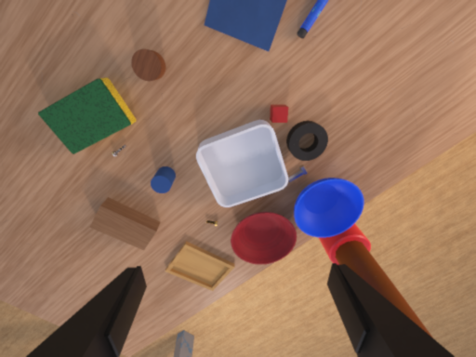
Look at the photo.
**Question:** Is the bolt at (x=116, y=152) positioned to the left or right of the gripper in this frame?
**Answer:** My answer: left.

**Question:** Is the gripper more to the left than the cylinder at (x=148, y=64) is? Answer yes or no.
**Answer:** no

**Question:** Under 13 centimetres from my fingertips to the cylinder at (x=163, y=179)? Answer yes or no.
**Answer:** no

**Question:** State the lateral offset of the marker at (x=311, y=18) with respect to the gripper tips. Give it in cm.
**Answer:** I'd say 10.2 centimetres right.

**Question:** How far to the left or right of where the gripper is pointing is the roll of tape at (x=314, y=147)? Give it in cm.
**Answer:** For the roll of tape at (x=314, y=147): 13.2 centimetres right.

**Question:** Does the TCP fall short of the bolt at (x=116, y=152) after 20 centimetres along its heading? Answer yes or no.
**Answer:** yes

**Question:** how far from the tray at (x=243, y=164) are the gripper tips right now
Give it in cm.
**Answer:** Close to 31.1 centimetres.

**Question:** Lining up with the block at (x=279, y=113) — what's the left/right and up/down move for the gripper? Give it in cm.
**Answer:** 6.7 centimetres right and 1.1 centimetres up should do it.

